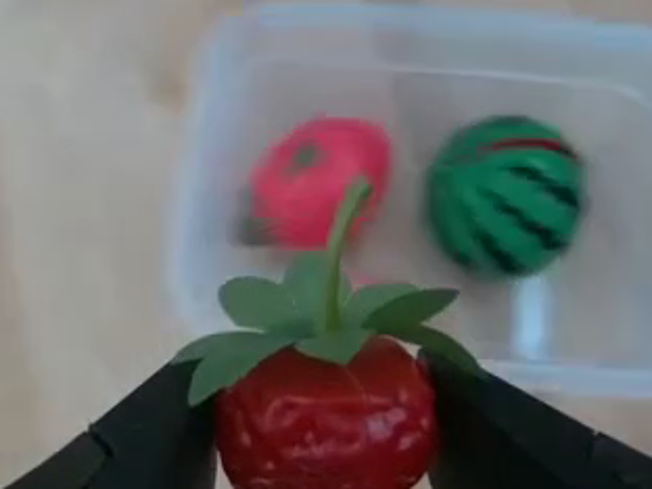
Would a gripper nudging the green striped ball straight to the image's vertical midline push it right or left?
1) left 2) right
1
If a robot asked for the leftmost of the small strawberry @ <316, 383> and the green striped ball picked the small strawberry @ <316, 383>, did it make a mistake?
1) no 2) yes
1
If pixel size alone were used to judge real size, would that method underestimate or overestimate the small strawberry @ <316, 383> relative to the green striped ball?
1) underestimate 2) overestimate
2
